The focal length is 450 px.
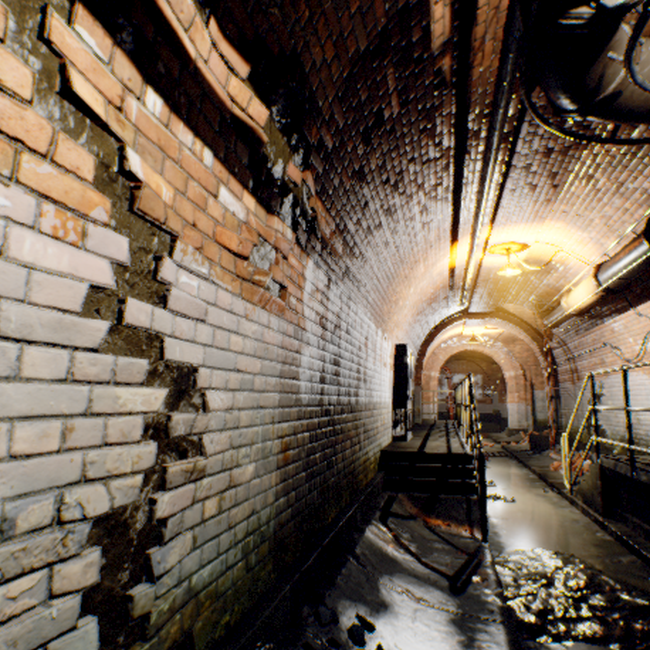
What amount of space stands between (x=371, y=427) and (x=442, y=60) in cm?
444

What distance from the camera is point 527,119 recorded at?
4.88 m

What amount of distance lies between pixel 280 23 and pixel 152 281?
5.06ft

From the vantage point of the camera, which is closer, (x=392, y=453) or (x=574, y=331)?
(x=392, y=453)

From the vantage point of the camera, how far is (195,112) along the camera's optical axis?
5.98ft

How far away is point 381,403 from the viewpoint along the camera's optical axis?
7.39 metres

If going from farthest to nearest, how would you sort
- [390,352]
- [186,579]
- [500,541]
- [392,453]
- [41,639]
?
[390,352] → [392,453] → [500,541] → [186,579] → [41,639]

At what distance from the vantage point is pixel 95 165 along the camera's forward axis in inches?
51.8

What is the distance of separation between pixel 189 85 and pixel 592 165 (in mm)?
5848

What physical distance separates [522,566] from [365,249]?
3.77m

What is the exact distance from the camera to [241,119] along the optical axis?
7.07 ft

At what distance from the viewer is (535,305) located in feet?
40.1

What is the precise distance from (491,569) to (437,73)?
4626mm

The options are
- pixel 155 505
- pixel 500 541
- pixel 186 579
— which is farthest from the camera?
pixel 500 541

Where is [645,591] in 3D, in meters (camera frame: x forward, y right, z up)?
(4.19, 3.00, -2.50)

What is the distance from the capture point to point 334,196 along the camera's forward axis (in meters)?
3.70

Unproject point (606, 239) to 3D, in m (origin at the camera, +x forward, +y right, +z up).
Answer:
(7.49, 4.62, 1.40)

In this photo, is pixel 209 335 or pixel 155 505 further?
pixel 209 335

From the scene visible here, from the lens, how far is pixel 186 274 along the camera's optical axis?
1804mm

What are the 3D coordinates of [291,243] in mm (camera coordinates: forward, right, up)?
(2862, -210, 508)

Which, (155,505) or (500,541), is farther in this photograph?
(500,541)

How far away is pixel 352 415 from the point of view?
507cm

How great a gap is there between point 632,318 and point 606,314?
1027mm
